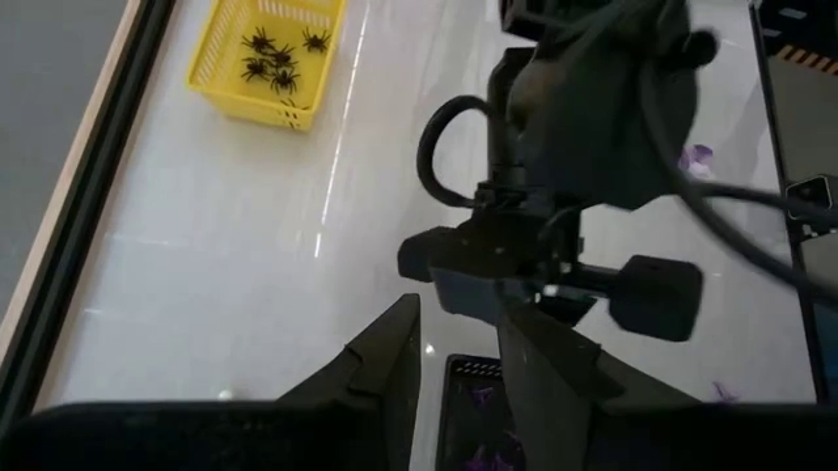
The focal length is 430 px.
Please find the distance between the yellow basket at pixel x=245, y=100 and the gripper's fingertips. -> About 334 mm.
